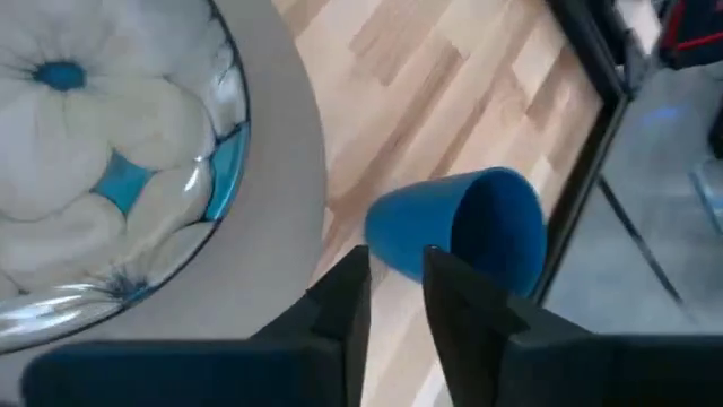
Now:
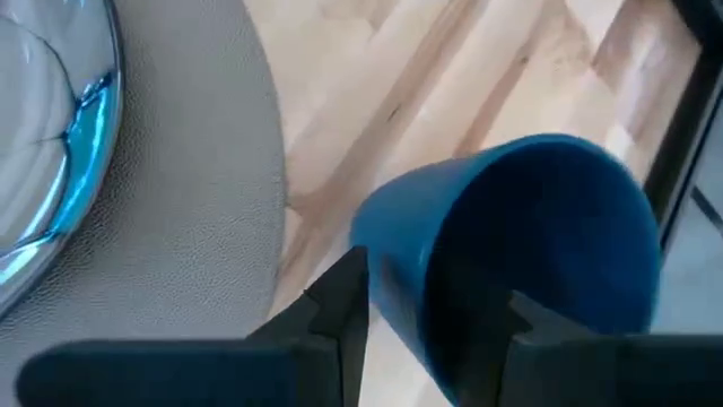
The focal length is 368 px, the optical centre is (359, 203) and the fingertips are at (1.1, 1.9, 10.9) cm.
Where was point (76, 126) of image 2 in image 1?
[217, 153]
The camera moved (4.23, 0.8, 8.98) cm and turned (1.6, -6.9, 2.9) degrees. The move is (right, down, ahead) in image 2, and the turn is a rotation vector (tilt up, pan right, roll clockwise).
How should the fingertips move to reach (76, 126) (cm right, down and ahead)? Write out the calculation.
In image 1: (217, 153)
Lens distortion: small
Without the rotation = (217, 153) rotated by (-1.6, 6.9, -2.9) degrees = (264, 171)
Disparity in x = 264 - 76 = 188 px
Pixels from centre = 264 - 359 = -95 px
Depth = (focal length * move right - pixels from centre * move ahead) / disparity = (368 * 4.23 - (-95) * 8.98) / 188 = (1556.64 - (-853.1)) / 188 = 2409.74 / 188 = 12.8 cm
Right of the camera: about -10.0 cm
Down from the camera: about -2.7 cm
Offset = (right, down, depth) - fingertips = (-10.0, -2.7, 12.8) - (1.1, 1.9, 10.9) = (-11.1, -4.6, 1.9) cm
Is that point where the fingertips would close? no
